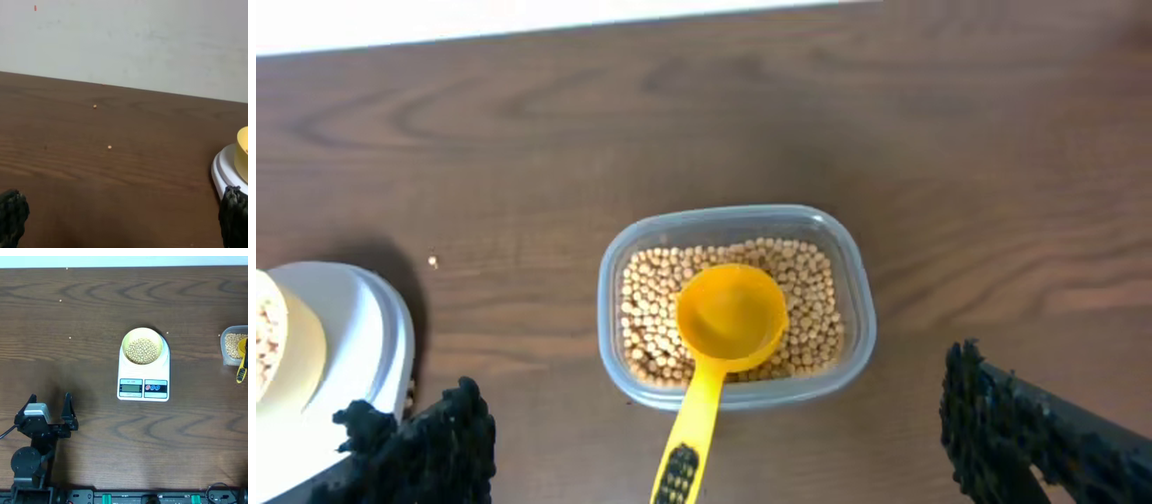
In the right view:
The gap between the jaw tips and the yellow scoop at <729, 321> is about 17.9 centimeters.
